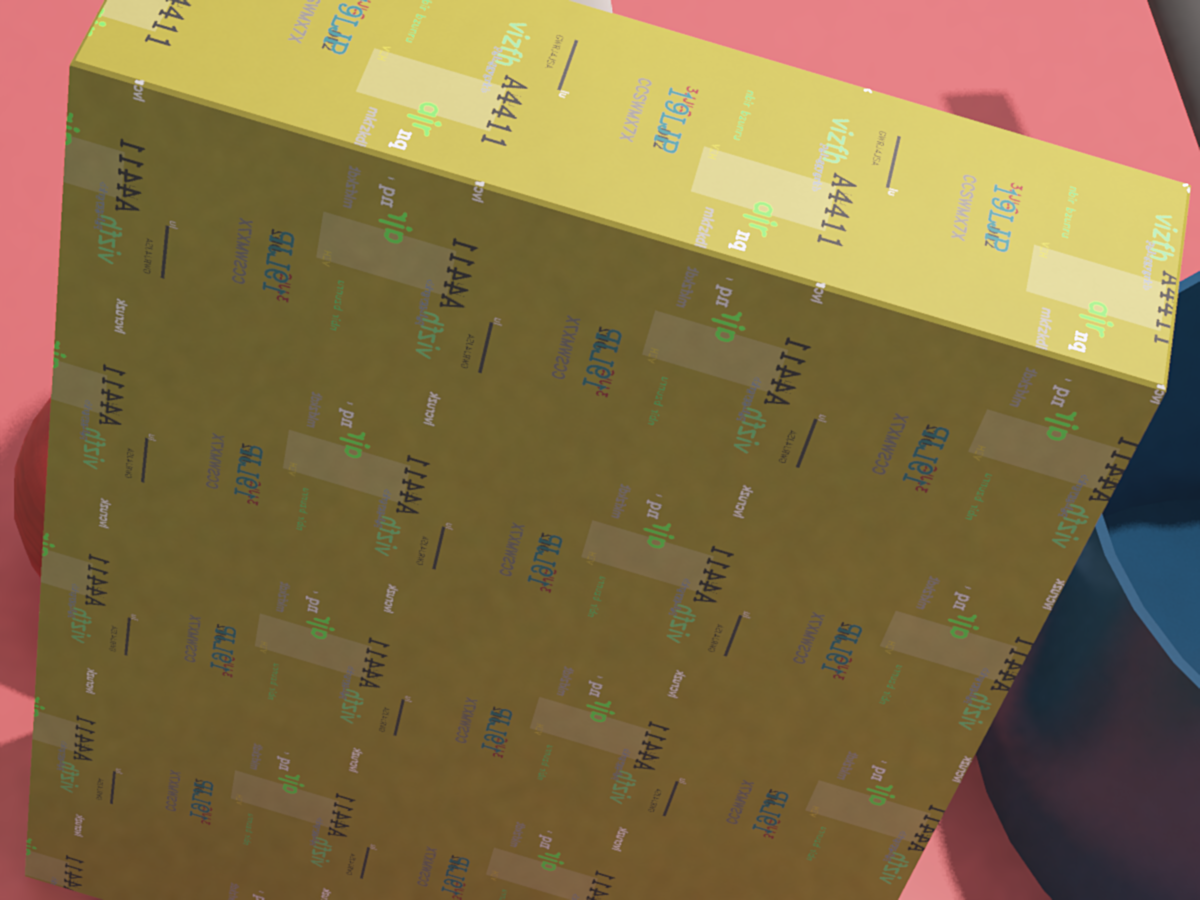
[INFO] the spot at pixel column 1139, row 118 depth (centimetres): 101
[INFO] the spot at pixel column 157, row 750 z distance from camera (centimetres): 67
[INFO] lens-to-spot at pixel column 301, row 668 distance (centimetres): 64
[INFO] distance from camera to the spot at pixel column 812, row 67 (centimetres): 99
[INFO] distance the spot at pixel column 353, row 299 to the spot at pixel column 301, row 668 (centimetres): 12
